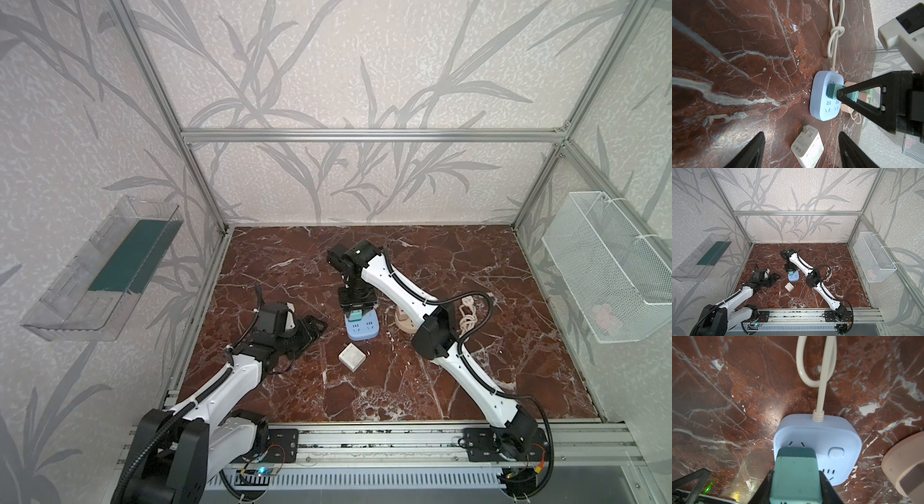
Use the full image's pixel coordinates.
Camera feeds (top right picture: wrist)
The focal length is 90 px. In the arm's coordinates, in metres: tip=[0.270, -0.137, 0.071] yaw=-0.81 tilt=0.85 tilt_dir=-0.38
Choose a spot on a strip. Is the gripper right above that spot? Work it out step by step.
Strip: pixel (821, 110)
Spot straight below the gripper: (769, 116)
Offset right in the image ≈ 0.093 m
Offset up in the image ≈ -0.013 m, after correcting for the viewing angle (in raw pixels, the point is above the landing spot)
Image right, in the arm's axes = (cos(yaw), sin(yaw)) = (cos(-0.81), sin(-0.81)) = (0.689, -0.724)
Image up, in the arm's axes = (-sin(yaw), cos(yaw)) = (0.724, 0.689)
Move = offset right × image right + offset up × image up = 0.093 × (0.689, -0.724) + (-0.013) × (0.724, 0.689) = (0.055, -0.076) m
New position = tip + move = (0.270, -0.137) + (0.055, -0.076) = (0.325, -0.213) m
Distance to move = √(0.055² + (-0.076)²) = 0.094 m
Lined up (within 0.02 m)? 0.094 ≥ 0.02, so no
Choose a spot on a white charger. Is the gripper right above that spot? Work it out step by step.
White charger: pixel (808, 146)
Spot straight below the gripper: (769, 116)
Offset right in the image ≈ 0.053 m
Offset up in the image ≈ -0.062 m
Image right, in the arm's axes = (cos(yaw), sin(yaw)) = (cos(-0.81), sin(-0.81)) = (0.689, -0.724)
Image up, in the arm's axes = (-sin(yaw), cos(yaw)) = (0.724, 0.689)
Move = offset right × image right + offset up × image up = 0.053 × (0.689, -0.724) + (-0.062) × (0.724, 0.689) = (-0.008, -0.081) m
New position = tip + move = (0.270, -0.137) + (-0.008, -0.081) = (0.262, -0.218) m
Distance to move = √((-0.008)² + (-0.081)²) = 0.081 m
Lined up (within 0.02 m)? 0.081 ≥ 0.02, so no
